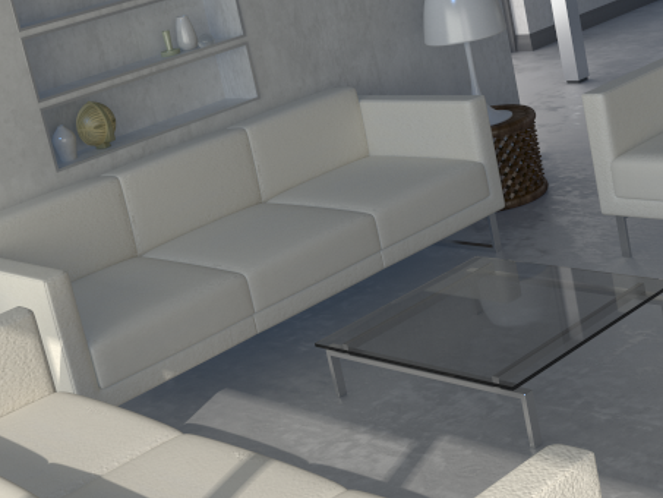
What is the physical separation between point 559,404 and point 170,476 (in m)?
1.24

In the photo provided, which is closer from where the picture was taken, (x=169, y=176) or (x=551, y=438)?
(x=551, y=438)

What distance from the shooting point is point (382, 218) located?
4.43m

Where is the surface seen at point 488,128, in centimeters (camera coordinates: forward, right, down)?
(476, 58, -45)

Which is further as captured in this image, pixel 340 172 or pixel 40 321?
pixel 340 172

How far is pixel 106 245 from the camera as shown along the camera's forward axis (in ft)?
14.5

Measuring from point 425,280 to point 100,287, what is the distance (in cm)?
122

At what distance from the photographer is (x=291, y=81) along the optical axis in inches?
205

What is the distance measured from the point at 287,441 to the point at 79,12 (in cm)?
177

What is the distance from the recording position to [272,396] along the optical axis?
4.05 m

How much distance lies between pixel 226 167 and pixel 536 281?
1.33 meters

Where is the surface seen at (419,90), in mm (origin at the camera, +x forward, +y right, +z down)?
(5671, 386, -699)

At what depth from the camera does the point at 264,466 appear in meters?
2.74

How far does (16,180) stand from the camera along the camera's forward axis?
4448mm

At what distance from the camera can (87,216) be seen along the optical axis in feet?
14.3

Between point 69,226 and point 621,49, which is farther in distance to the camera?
point 621,49

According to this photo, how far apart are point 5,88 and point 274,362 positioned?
1295mm

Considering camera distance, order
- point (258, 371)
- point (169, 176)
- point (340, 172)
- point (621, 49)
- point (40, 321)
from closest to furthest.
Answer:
point (40, 321)
point (258, 371)
point (169, 176)
point (340, 172)
point (621, 49)

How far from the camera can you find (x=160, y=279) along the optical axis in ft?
13.6

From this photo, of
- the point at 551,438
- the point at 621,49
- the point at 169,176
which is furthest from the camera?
the point at 621,49

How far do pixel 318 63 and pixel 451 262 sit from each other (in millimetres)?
1036

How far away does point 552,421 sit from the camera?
3483 mm

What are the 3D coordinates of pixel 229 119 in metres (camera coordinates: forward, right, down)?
(5.01, -0.40, -0.50)
